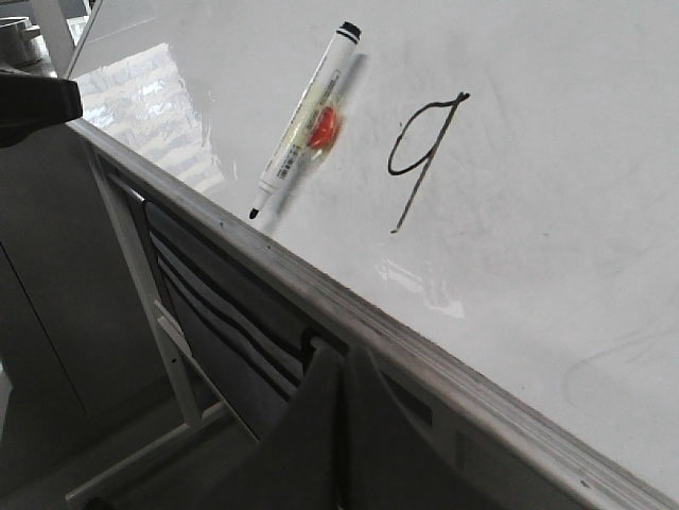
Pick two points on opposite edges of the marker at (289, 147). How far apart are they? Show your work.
Real size ≈ 13.7 cm
Edge pixels: (253, 218), (354, 25)
Size in the image = √((354 - 253)² + (218 - 25)²) = 218 px
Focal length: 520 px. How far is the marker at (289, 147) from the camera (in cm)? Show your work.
Depth = focal length · real size / size in the image = 520 · 13.7 / 218 = 32.7 cm
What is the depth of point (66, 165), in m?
1.034
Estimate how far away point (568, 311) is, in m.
0.215
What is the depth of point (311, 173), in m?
0.347
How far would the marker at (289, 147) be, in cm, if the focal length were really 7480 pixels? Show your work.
Depth = focal length · real size / size in the image = 7480 · 13.7 / 218 = 470.1 cm
